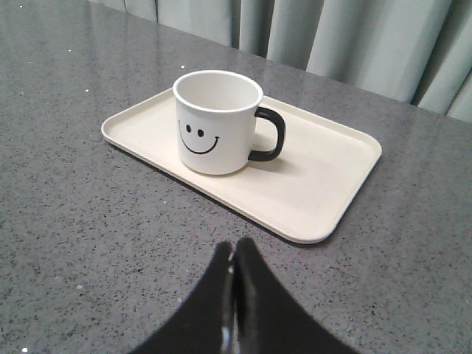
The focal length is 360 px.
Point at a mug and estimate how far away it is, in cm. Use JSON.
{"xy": [217, 101], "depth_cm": 42.9}
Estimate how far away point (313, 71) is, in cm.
66.3
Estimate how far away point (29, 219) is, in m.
0.341
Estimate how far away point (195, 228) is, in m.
0.347
